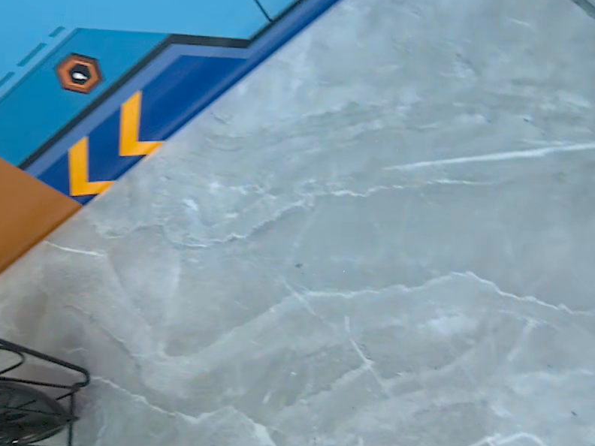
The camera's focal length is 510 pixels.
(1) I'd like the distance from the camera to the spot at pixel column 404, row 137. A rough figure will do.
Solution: roughly 44 centimetres
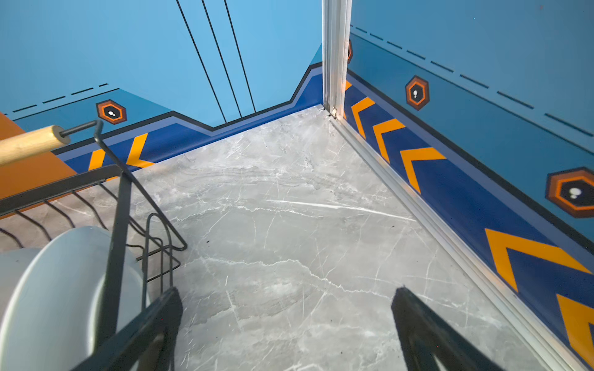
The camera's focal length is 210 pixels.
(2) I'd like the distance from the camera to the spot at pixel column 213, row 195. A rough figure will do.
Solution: roughly 38 centimetres
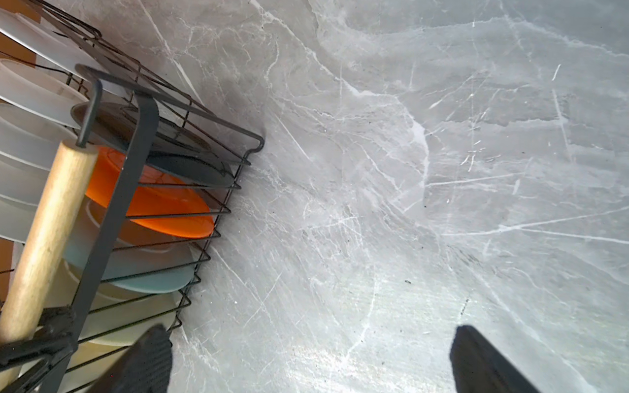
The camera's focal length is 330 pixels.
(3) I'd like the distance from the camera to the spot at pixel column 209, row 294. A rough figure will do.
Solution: roughly 39 centimetres
